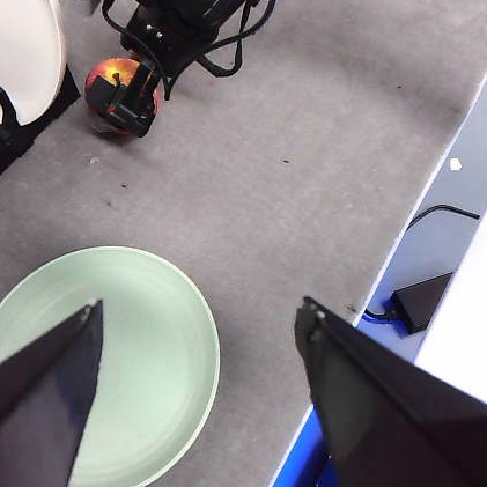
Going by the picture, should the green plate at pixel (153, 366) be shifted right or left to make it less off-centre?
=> right
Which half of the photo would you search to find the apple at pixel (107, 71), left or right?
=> left
